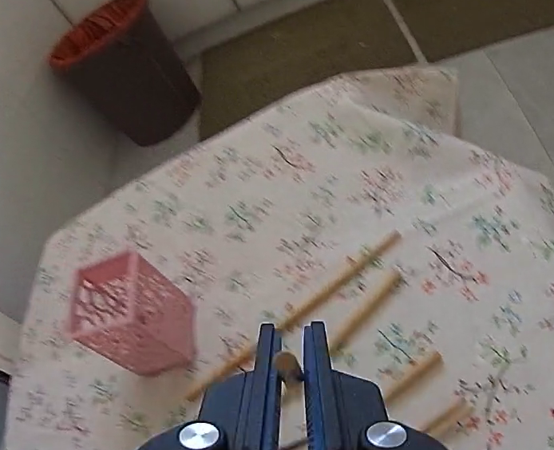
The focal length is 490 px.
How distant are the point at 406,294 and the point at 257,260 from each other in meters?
0.154

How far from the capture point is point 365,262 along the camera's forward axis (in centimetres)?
42.3

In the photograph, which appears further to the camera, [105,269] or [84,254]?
[84,254]

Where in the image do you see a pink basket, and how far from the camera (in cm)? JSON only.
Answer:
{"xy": [130, 324], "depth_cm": 37.5}

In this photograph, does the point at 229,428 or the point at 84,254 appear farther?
the point at 84,254

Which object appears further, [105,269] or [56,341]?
[56,341]

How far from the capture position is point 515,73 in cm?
80.7

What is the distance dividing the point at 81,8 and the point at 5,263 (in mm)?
708

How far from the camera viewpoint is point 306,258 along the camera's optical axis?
45.5 centimetres

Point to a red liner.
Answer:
[99, 31]

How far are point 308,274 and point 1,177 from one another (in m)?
0.655

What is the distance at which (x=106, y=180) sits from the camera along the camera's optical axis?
3.709ft

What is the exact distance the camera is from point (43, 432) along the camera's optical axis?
471 mm

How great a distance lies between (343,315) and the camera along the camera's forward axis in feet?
1.337

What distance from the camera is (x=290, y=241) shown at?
474 mm

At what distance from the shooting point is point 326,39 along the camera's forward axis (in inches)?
42.53

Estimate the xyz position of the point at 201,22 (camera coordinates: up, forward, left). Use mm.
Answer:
(521, 1187, 197)

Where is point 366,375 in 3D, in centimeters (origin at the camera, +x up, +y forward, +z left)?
(-11.8, 37.0, -7.0)

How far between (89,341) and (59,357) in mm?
166
